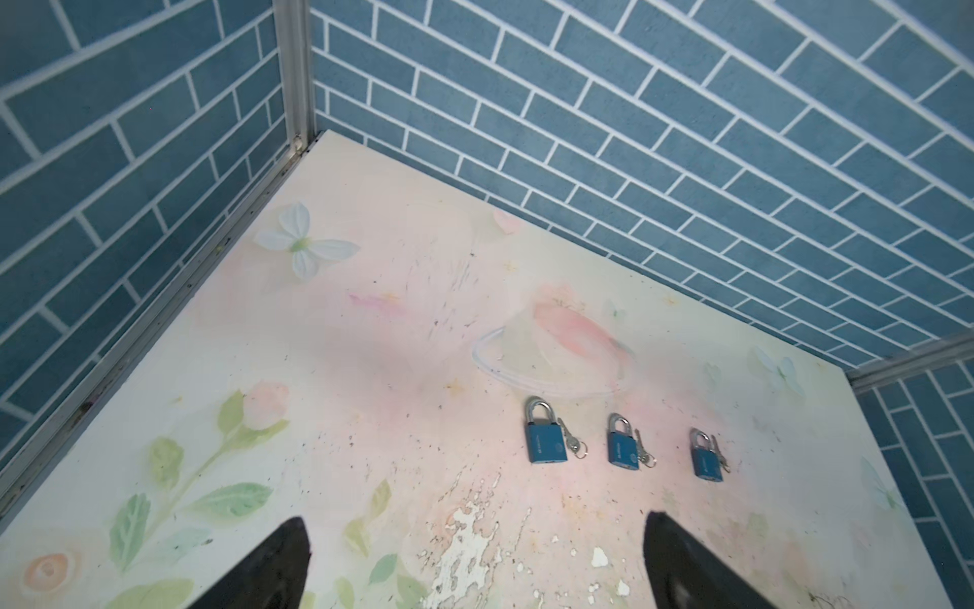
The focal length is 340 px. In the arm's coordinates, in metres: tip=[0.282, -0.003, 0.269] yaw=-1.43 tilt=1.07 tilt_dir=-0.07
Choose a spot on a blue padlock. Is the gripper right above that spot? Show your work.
Blue padlock: at (546, 438)
Where the gripper would land: (363, 557)
Gap right in the image ≈ 0.186 m
Gap up in the image ≈ 0.108 m
Image right, in the arm's axes = (cos(yaw), sin(yaw)) = (cos(-1.43), sin(-1.43)) = (0.140, -0.990)
Image up, in the arm's axes = (-sin(yaw), cos(yaw)) = (0.990, 0.140)
Move = gap right × image right + gap up × image up = 0.186 × (0.140, -0.990) + 0.108 × (0.990, 0.140) = (0.133, -0.169) m
Target = tip + move = (0.282, -0.003) + (0.133, -0.169) = (0.415, -0.172) m
Length of the move = √(0.133² + (-0.169)²) = 0.215 m
Lined up (within 0.02 m)? 0.215 ≥ 0.02, so no
